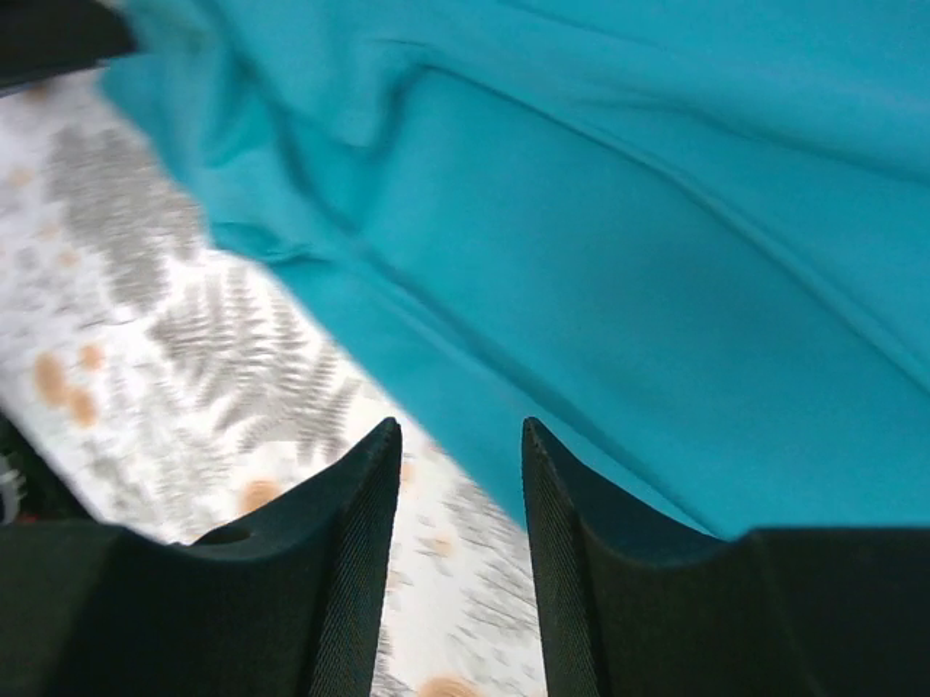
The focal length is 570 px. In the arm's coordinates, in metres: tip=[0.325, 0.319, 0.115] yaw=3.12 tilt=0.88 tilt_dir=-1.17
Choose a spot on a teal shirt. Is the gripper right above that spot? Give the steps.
Teal shirt: at (631, 224)
Going straight down, the gripper lands at: (566, 382)
Error right in the image ≈ 0.025 m
Error up in the image ≈ 0.063 m
Image right, in the arm's axes = (cos(yaw), sin(yaw)) = (cos(3.12), sin(3.12)) = (-1.000, 0.022)
Image up, in the arm's axes = (-sin(yaw), cos(yaw)) = (-0.022, -1.000)
Move = error right × image right + error up × image up = 0.025 × (-1.000, 0.022) + 0.063 × (-0.022, -1.000) = (-0.026, -0.062) m
Target = tip + move = (0.325, 0.319) + (-0.026, -0.062) = (0.299, 0.257) m
Length of the move = √((-0.026)² + (-0.062)²) = 0.067 m
Lined up (within 0.02 m)? 0.067 ≥ 0.02, so no
